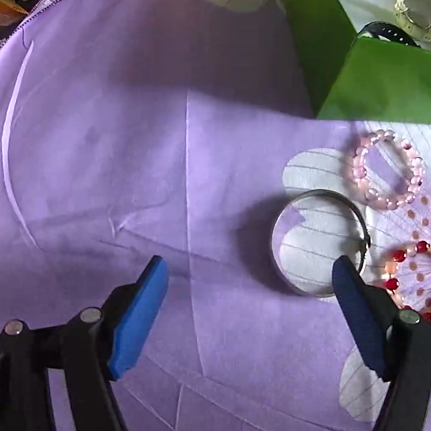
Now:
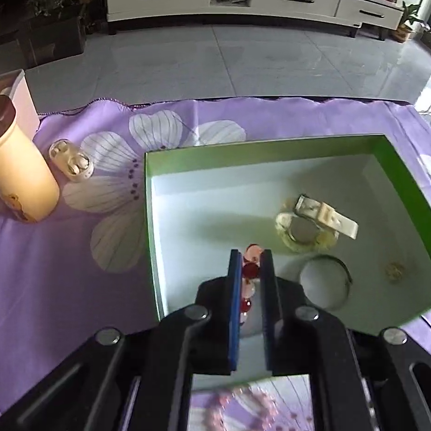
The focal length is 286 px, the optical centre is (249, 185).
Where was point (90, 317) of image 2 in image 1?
[196, 43]
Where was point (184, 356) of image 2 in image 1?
on the gripper
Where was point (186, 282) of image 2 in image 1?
hidden
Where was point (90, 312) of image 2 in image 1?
[197, 39]
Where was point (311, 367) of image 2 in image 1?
on the gripper
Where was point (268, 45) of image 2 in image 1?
out of view
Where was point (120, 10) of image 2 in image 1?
out of view
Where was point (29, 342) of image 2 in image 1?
[98, 75]
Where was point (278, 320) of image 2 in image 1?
on the gripper
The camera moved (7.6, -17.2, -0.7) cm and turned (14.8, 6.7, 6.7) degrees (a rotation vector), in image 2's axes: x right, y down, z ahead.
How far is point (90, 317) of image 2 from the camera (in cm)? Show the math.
Match in image 1: (196, 43)
Lens distortion: too large to triangulate
Estimated depth ≈ 21.6 cm
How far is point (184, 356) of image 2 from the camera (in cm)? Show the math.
Match in image 1: it moves with the camera, so can't triangulate
Estimated depth ≈ 6.2 cm
